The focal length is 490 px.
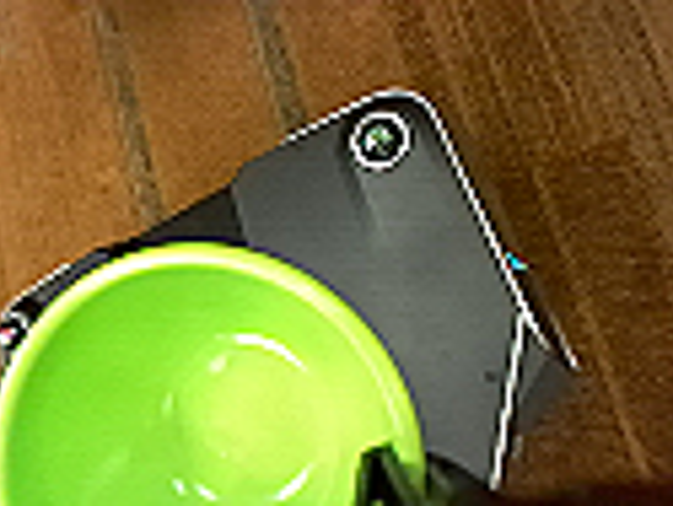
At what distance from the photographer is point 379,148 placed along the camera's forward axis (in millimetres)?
444

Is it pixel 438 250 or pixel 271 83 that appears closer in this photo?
pixel 438 250

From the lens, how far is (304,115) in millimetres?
785

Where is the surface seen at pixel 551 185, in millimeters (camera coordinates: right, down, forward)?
(284, -89, 647)

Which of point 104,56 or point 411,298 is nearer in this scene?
point 411,298

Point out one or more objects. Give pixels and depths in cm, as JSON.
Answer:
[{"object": "green bowl", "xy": [207, 384], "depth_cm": 16.3}]

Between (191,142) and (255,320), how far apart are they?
0.772 m

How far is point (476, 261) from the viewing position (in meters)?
0.407

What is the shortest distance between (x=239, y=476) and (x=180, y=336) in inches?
1.95

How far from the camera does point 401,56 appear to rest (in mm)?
724

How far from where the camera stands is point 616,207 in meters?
0.622

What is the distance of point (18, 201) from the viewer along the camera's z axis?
1023 millimetres

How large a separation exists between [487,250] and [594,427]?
1.221ft

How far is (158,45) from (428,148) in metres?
0.686

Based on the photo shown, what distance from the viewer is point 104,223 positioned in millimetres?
936

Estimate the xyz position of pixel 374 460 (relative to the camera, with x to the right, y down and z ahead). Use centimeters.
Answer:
(1.0, 5.6, 13.1)

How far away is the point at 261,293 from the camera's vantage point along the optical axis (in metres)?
0.160

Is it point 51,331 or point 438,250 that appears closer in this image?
point 51,331
